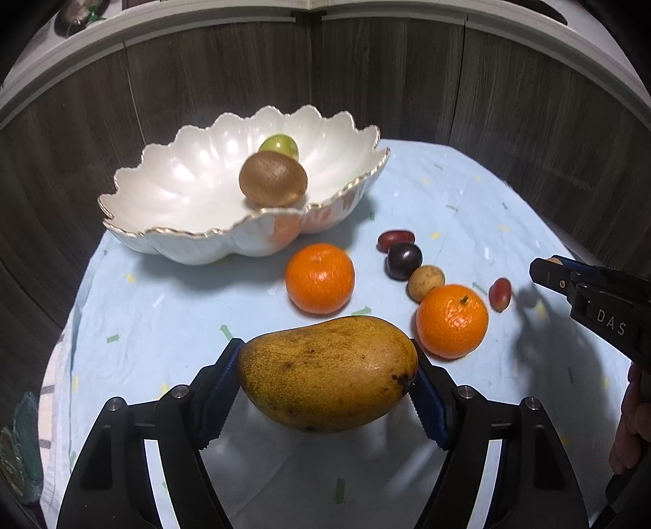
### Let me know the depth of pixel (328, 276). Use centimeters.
14.7 cm

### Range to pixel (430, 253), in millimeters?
199 mm

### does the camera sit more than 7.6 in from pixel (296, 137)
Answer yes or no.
yes

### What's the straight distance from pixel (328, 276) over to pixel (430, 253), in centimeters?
10.5 cm

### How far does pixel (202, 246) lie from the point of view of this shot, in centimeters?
13.5 cm

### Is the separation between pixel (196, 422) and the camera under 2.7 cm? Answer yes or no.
no

